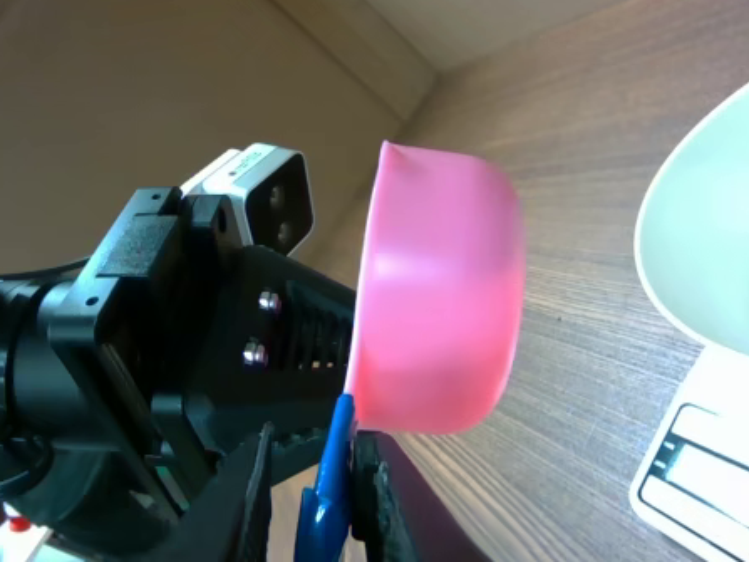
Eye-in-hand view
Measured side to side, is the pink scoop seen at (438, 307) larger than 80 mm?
No.
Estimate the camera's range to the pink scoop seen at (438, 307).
Approx. 0.111 m.
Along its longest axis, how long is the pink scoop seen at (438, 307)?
Approx. 0.065 m.
